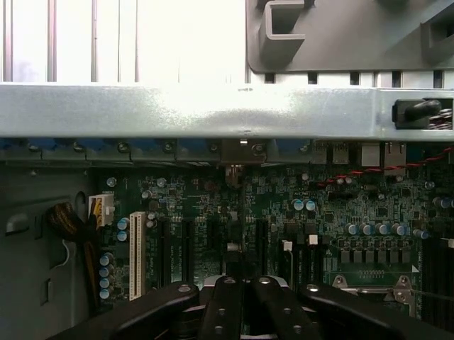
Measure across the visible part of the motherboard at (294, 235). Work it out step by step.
Physical size ~ 27.3 cm
Opposite edges: (101, 233), (429, 238)
Size in the image = sqrt((429 - 101)**2 + (238 - 233)**2) = 328 px
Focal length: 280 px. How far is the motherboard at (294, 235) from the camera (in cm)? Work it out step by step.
Distance from the camera = focal length * physical size / size in the image = 280 * 27.3 / 328 = 23.3 cm
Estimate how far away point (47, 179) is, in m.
0.174
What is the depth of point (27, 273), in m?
0.157
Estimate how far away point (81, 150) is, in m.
0.125
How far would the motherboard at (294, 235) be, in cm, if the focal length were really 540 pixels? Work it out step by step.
Distance from the camera = focal length * physical size / size in the image = 540 * 27.3 / 328 = 44.9 cm
